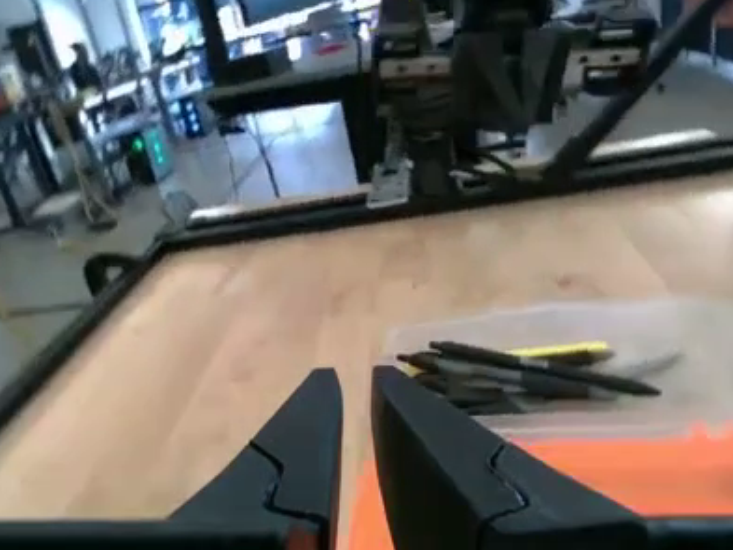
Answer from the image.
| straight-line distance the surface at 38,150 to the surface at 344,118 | 3738 mm |
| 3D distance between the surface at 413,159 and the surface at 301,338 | 311 mm |
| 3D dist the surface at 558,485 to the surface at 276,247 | 712 mm |
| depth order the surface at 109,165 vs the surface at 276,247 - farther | the surface at 109,165 |
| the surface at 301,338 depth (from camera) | 542 mm |
